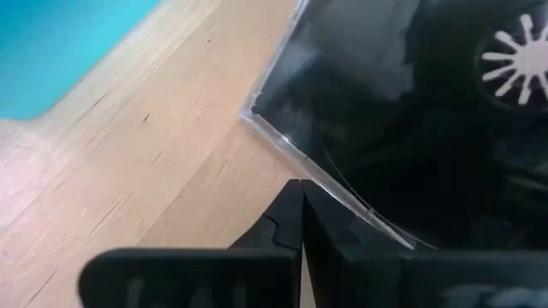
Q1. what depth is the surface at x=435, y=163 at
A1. 11.0 centimetres

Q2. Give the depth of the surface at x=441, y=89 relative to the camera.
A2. 11.4 centimetres

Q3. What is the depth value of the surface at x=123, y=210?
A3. 10.4 centimetres

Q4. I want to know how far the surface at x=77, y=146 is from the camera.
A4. 11.1 centimetres

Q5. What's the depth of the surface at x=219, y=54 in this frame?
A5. 12.0 centimetres

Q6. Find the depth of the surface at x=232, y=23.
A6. 12.3 centimetres

